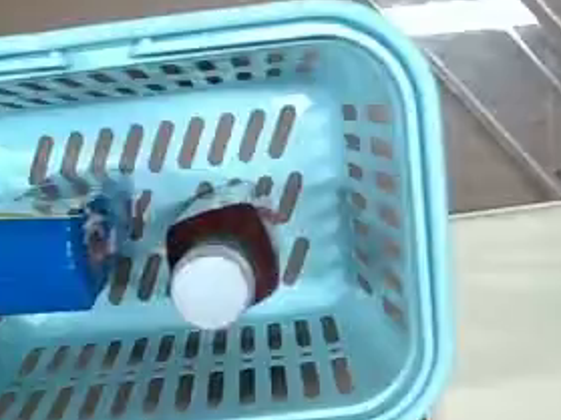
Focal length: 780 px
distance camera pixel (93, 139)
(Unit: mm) 558 millimeters
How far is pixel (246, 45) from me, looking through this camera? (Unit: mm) 389 millimeters
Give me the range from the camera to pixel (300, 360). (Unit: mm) 490 millimeters
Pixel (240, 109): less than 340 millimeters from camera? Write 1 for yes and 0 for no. 0
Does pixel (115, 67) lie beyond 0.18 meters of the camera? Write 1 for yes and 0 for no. 1
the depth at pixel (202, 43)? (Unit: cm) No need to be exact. 38 centimeters
